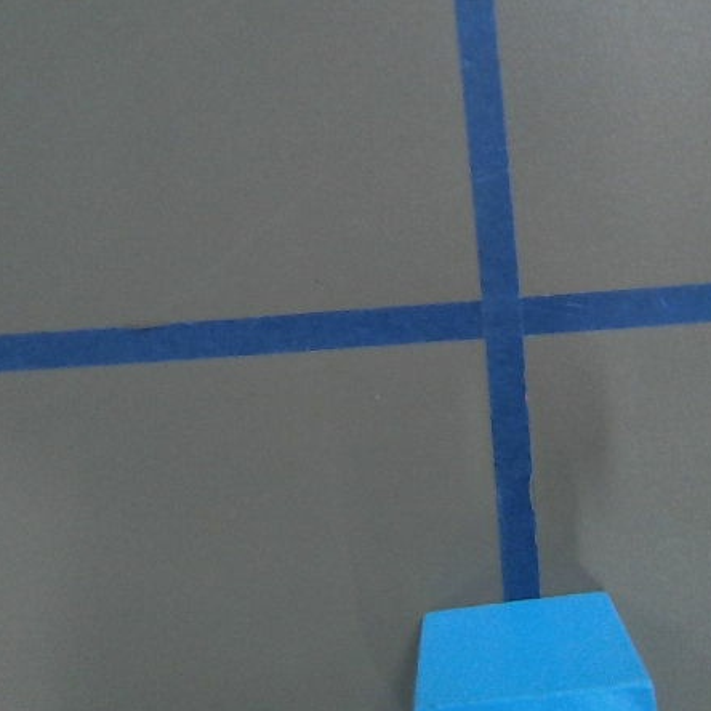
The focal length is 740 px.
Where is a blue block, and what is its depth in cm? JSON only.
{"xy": [556, 654], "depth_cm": 16.2}
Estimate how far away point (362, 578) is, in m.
0.196
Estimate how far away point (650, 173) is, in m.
0.186
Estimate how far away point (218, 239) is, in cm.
19.2
